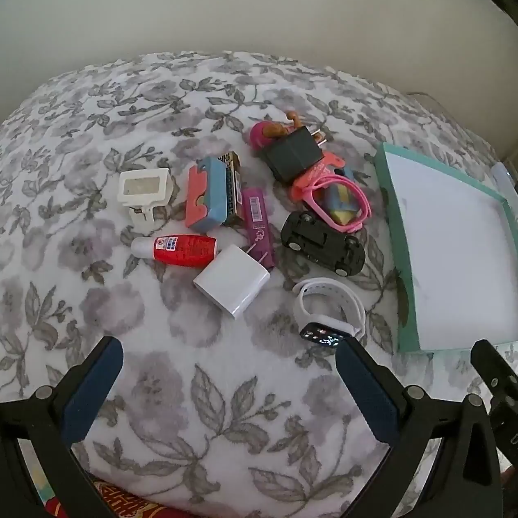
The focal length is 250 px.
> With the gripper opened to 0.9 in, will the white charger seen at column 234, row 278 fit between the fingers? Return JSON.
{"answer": false}
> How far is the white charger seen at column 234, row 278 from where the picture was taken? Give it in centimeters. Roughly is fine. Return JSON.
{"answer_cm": 18}
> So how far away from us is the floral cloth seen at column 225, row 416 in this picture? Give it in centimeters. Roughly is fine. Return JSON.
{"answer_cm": 17}
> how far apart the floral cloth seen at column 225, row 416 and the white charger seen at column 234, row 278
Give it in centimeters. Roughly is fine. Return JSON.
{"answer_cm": 11}
